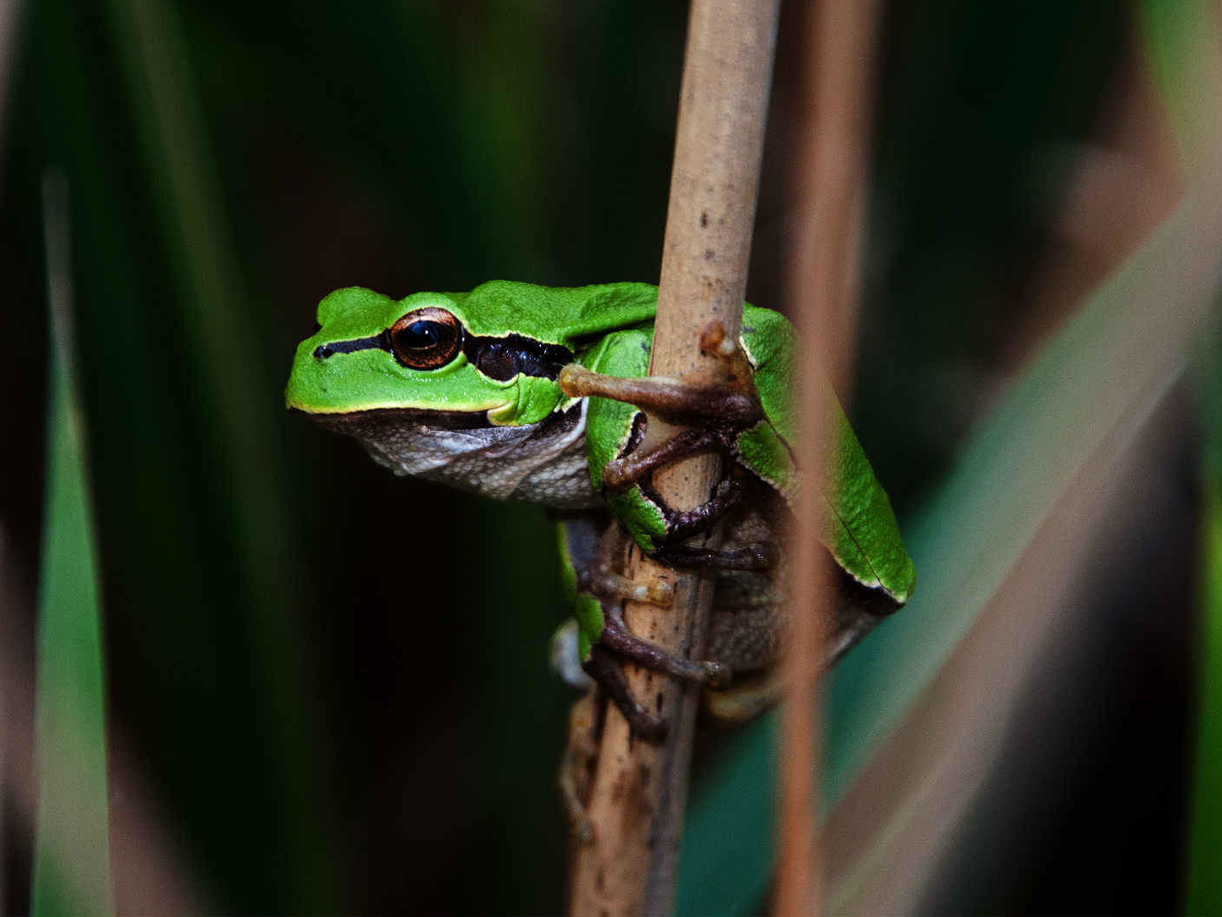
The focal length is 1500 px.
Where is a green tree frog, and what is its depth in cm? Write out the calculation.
Pixel: (599, 466)
Edges: (321, 302), (889, 613)
Span in the image = √((889 − 321)² + (613 − 302)²) = 648 px
Actual span ≈ 3.7 cm
Distance from the camera = focal length × actual span ÷ span in the image = 1500 × 3.7 ÷ 648 = 8.6 cm
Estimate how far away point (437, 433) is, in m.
0.088
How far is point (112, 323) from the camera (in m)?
0.108
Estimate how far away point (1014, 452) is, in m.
0.097
